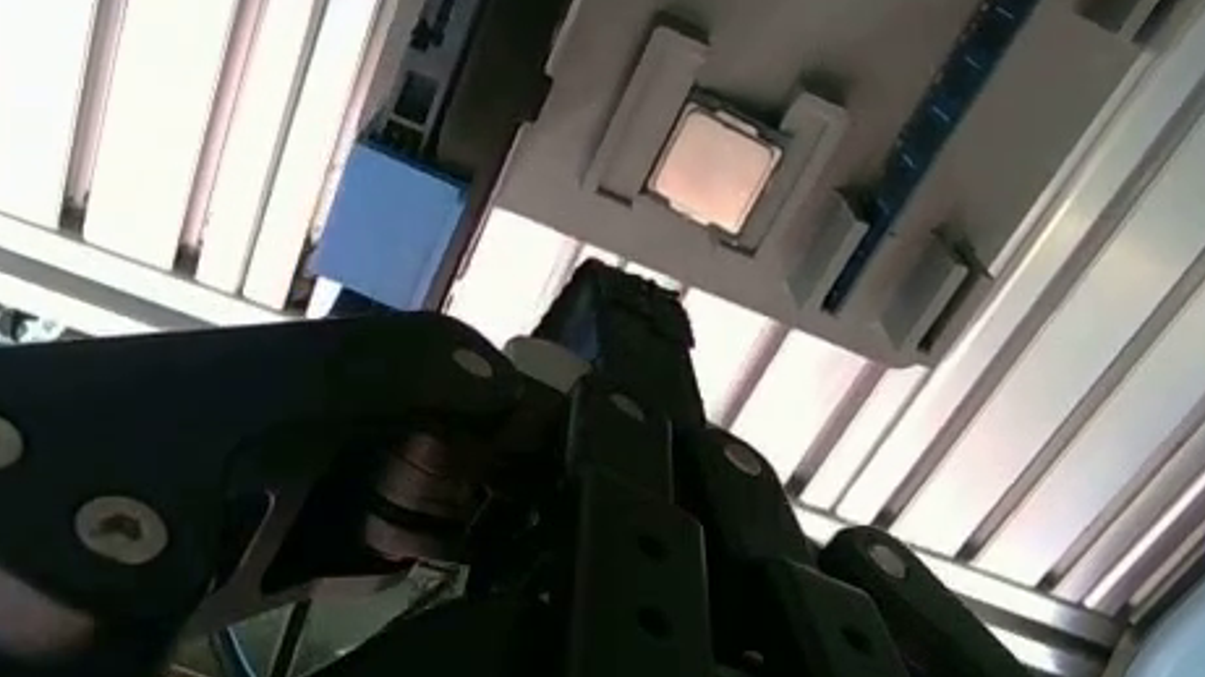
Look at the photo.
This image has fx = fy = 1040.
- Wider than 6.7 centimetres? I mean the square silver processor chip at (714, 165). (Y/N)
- N
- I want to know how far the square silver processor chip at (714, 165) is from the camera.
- approximately 31.8 centimetres
